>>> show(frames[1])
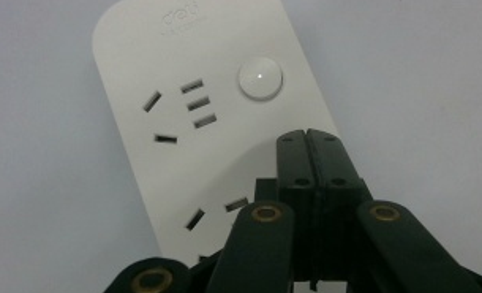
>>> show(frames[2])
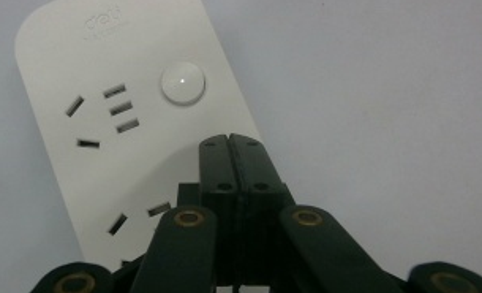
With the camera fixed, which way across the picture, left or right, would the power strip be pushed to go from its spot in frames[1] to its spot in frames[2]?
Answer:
left
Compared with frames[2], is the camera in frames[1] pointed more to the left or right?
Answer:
left
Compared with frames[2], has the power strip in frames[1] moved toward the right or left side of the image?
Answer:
right
